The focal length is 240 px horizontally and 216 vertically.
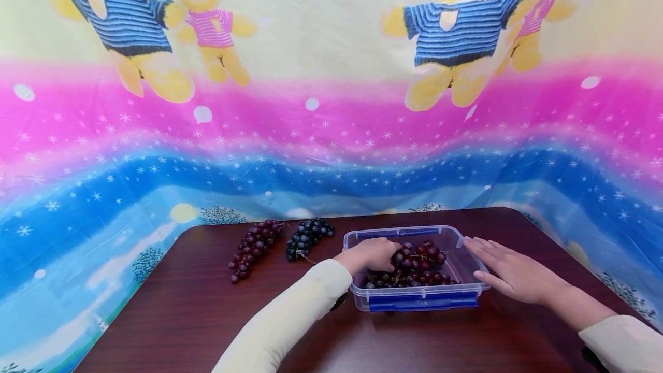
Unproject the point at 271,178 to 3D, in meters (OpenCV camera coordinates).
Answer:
(-0.154, -0.025, 0.669)

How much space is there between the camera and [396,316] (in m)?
0.467

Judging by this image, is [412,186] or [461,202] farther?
[461,202]

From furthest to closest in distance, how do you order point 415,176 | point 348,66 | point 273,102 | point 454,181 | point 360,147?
point 454,181 → point 415,176 → point 360,147 → point 273,102 → point 348,66

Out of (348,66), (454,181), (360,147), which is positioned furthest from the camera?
(454,181)

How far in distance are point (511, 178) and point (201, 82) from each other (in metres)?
0.830

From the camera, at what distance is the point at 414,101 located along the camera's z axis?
0.475 metres

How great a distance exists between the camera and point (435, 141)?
549 mm

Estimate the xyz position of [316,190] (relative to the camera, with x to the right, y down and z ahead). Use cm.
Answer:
(-2.9, 1.3, 64.6)

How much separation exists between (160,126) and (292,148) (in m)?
0.298

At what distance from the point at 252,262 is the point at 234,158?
28.3 centimetres

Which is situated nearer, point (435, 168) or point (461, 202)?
point (435, 168)

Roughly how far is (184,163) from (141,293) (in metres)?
0.344

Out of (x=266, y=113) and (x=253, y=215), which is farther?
(x=253, y=215)

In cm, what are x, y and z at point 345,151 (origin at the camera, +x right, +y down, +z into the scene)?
(4.1, -9.0, 56.3)

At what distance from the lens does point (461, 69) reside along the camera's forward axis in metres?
0.442

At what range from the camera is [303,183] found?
631 millimetres

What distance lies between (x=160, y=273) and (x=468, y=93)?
2.711 ft

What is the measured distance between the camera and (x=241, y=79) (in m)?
0.484

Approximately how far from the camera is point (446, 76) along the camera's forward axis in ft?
1.454

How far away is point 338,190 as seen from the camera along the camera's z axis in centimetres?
65.4

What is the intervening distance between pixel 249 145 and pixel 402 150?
369mm

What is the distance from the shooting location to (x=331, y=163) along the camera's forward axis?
23.09 inches
